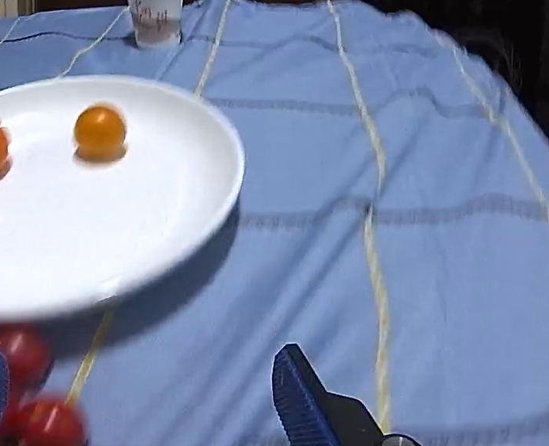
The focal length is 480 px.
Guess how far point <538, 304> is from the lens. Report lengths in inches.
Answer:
Approximately 10.3in
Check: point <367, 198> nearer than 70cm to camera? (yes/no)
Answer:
Yes
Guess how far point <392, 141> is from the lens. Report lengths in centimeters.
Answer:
Approximately 37.4cm
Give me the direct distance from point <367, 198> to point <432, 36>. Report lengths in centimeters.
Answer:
Approximately 41.6cm
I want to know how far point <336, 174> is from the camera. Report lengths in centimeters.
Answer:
Approximately 34.0cm
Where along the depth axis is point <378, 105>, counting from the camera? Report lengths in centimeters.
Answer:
Approximately 43.8cm
